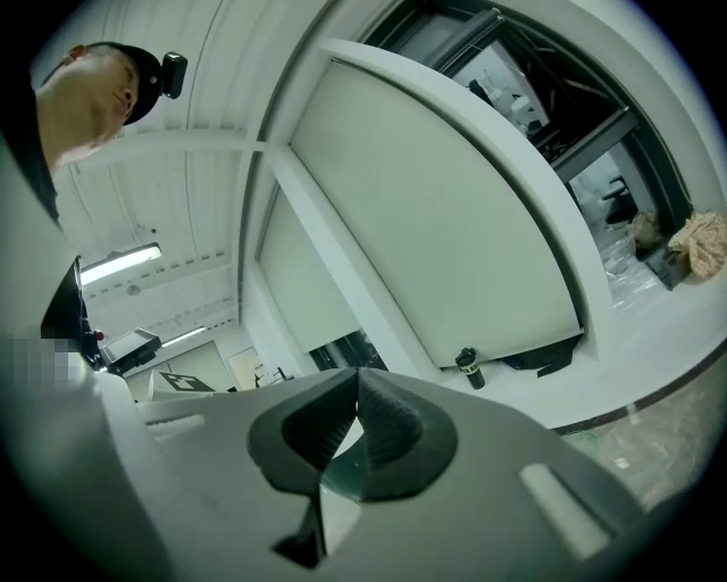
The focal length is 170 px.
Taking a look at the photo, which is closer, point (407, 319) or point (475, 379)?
point (475, 379)

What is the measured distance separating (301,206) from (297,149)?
529 millimetres

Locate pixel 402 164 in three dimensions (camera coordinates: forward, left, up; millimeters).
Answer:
(619, -163, 520)

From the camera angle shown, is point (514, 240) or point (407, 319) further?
point (407, 319)

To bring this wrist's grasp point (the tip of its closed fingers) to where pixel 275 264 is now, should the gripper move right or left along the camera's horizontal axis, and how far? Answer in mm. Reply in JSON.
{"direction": "left", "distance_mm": 976}

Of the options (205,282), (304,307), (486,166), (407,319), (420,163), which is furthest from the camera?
(205,282)

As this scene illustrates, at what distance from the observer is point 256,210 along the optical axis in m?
1.496

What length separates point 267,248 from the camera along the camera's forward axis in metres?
1.813

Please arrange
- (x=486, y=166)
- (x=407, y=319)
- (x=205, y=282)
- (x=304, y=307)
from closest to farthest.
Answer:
(x=486, y=166) → (x=407, y=319) → (x=304, y=307) → (x=205, y=282)

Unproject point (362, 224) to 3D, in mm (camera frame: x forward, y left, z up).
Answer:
(863, 5, 332)

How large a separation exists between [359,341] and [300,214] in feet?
4.097

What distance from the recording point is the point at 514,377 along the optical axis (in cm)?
51.3

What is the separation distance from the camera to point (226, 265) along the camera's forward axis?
2050 millimetres

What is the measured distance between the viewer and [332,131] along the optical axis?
0.778m

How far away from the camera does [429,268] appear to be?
69.9 cm

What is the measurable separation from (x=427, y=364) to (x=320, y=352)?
157.2 centimetres

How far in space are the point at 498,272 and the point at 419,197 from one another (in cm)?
41.3

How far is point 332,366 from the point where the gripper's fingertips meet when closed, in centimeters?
216.9

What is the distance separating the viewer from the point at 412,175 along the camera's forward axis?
60.9 centimetres

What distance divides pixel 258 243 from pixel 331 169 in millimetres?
1562

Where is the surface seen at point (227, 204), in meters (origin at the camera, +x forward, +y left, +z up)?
(1.443, 1.467, 0.903)

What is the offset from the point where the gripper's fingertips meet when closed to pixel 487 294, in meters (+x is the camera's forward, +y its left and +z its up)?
(0.453, -0.472, 0.026)

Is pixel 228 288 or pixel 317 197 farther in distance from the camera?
pixel 228 288

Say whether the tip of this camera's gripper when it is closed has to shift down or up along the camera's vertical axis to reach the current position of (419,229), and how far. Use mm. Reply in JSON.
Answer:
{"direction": "up", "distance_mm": 298}

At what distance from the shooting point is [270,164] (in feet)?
3.533

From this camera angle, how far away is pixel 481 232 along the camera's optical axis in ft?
1.686

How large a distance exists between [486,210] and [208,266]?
294.6cm
